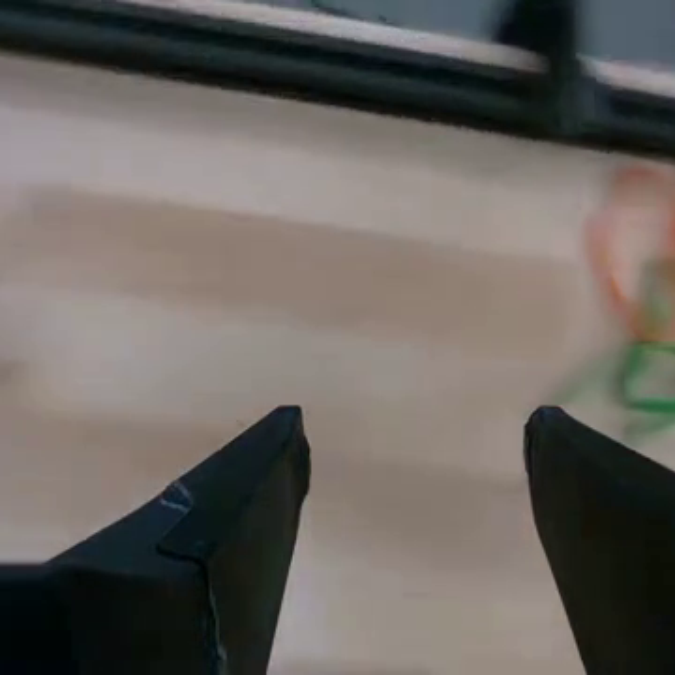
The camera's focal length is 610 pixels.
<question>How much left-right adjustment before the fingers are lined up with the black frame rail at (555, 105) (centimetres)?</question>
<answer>right by 6.5 centimetres</answer>
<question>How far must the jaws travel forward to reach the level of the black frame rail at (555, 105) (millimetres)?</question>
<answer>167 millimetres</answer>
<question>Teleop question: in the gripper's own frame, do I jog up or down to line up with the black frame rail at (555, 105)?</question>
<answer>up</answer>
